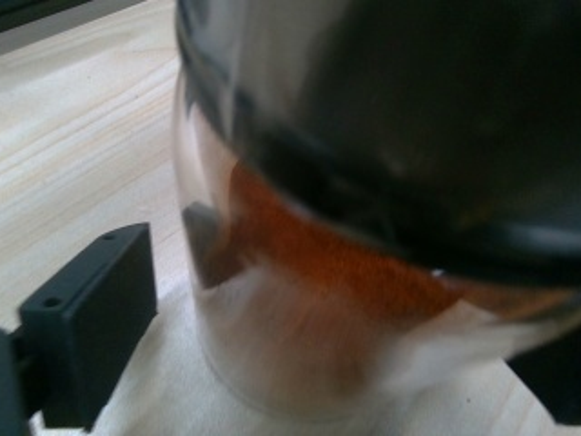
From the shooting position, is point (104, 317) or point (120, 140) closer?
point (104, 317)

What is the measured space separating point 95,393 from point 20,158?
138 mm

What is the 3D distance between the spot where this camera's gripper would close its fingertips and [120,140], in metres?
0.11

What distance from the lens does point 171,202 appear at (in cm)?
15.8

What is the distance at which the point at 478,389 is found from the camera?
0.09 meters

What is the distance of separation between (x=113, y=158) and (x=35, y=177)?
32mm

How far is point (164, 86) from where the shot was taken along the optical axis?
7.79 inches

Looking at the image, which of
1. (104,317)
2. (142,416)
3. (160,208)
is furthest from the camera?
(160,208)

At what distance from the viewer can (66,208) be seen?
150 mm

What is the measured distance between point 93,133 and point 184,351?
4.90 inches

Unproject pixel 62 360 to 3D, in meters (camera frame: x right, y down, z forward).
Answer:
(-0.036, 0.023, 0.060)

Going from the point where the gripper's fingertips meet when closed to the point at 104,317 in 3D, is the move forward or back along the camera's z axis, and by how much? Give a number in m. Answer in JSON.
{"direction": "back", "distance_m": 0.044}

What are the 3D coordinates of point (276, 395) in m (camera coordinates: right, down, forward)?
(-0.003, 0.039, 0.088)

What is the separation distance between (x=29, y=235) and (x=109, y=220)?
0.03 metres

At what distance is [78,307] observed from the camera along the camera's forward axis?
0.06 metres

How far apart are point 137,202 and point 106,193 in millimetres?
14

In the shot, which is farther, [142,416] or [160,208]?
[160,208]

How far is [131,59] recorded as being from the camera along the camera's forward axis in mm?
206

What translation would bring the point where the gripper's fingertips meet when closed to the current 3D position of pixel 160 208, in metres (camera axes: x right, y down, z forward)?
(-0.055, -0.012, 0.042)

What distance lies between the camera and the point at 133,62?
20.5 centimetres

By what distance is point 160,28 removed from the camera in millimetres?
224

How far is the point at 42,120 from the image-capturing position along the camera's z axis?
176mm

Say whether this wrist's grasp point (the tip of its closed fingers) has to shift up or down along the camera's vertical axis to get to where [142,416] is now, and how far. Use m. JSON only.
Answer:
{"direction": "down", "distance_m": 0.047}

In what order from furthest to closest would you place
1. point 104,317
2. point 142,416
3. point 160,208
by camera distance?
point 160,208 → point 142,416 → point 104,317

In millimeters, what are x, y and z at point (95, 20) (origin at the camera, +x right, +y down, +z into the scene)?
(-113, -114, 220)

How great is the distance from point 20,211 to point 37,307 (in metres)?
0.11
